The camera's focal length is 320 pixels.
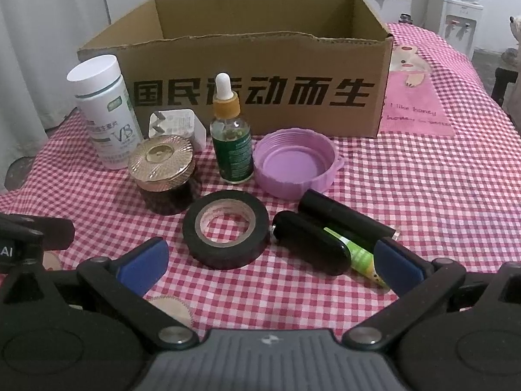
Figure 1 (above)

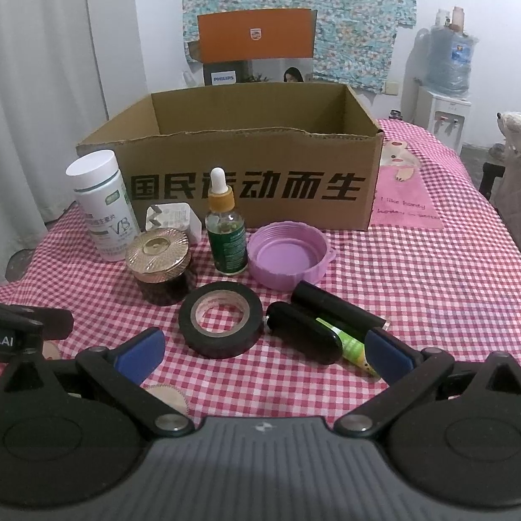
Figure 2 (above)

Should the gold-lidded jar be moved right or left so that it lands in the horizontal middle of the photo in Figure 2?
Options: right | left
right
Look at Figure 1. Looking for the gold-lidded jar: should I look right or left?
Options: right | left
left
